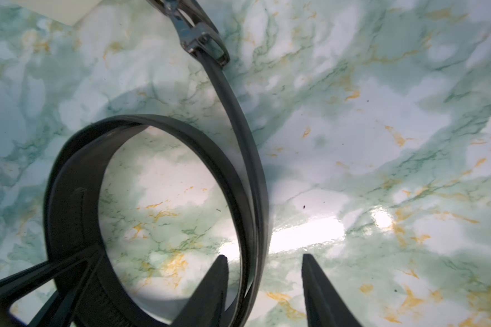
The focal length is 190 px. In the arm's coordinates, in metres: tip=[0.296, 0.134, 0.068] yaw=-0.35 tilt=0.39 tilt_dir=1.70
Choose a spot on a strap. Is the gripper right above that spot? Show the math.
Strap: at (68, 198)
Spot straight below the gripper: (272, 217)
Gap right in the picture ≈ -0.177 m
Gap up in the picture ≈ 0.009 m
Picture right, in the arm's axes = (cos(yaw), sin(yaw)) = (cos(-0.35), sin(-0.35)) = (0.939, -0.343)
Picture up, in the arm's axes = (-sin(yaw), cos(yaw)) = (0.343, 0.939)
Move = gap right × picture right + gap up × picture up = -0.177 × (0.939, -0.343) + 0.009 × (0.343, 0.939) = (-0.163, 0.069) m
New position = tip + move = (0.296, 0.134) + (-0.163, 0.069) = (0.133, 0.203) m
Length of the move = √((-0.163)² + 0.069²) = 0.177 m
Lined up (within 0.02 m)? 0.177 ≥ 0.02, so no
